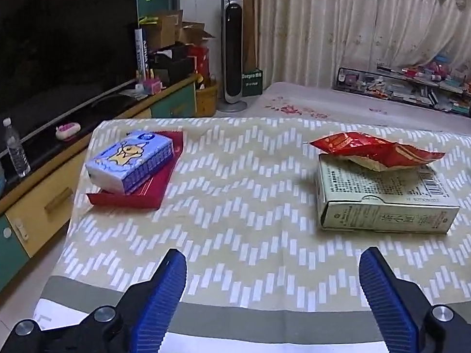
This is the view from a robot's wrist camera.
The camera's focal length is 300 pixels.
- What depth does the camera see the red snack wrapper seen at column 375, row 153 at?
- 22cm, roughly.
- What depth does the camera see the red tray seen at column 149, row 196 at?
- 23cm, roughly.
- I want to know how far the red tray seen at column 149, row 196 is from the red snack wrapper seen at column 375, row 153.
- Roughly 18cm.
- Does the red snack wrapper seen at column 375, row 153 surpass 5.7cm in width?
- Nope
